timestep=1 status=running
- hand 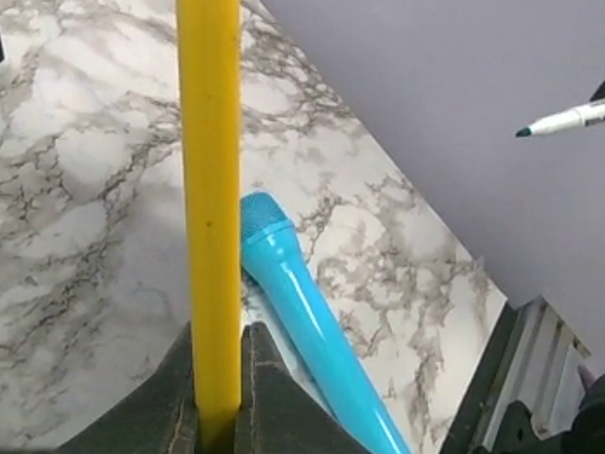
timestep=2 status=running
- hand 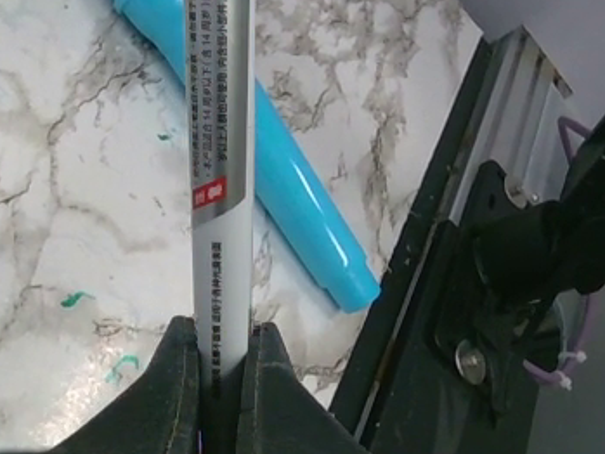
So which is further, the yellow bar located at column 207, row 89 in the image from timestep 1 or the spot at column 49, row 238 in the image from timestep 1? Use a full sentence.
Of the yellow bar located at column 207, row 89 in the image from timestep 1 and the spot at column 49, row 238 in the image from timestep 1, the one with the larger depth is the spot at column 49, row 238 in the image from timestep 1.
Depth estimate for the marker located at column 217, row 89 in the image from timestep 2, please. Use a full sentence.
Seen from the camera, the marker located at column 217, row 89 in the image from timestep 2 lies at a depth of 9.9 cm.
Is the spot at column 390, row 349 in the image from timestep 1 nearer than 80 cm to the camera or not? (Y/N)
Y
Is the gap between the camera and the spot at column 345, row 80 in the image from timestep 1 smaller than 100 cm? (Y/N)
Y
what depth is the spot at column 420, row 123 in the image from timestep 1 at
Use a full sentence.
The spot at column 420, row 123 in the image from timestep 1 sits 81.3 cm from the camera.
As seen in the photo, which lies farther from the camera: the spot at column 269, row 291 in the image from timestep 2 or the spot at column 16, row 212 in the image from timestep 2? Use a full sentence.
From the camera's viewpoint, the farther of the spot at column 269, row 291 in the image from timestep 2 and the spot at column 16, row 212 in the image from timestep 2 is the spot at column 269, row 291 in the image from timestep 2.
